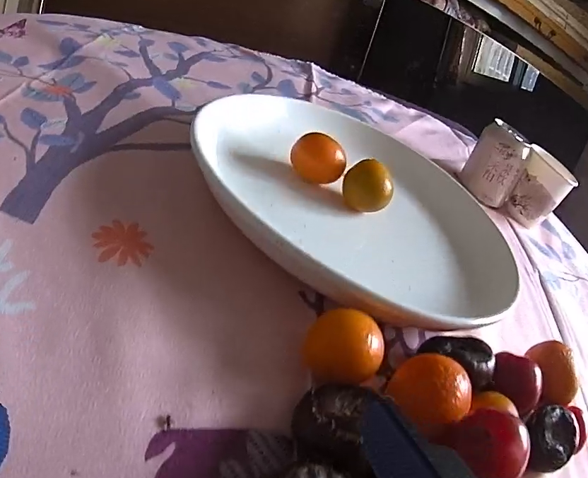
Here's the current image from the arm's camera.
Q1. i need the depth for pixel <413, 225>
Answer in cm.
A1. Roughly 34.3 cm

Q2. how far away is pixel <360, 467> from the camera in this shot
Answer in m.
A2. Roughly 0.143 m

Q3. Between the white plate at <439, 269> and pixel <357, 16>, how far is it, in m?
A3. Roughly 1.027 m

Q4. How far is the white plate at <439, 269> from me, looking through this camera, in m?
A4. Roughly 0.306 m

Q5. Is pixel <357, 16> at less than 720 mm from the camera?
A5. No

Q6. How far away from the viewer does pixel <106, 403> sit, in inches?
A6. Roughly 5.7 in

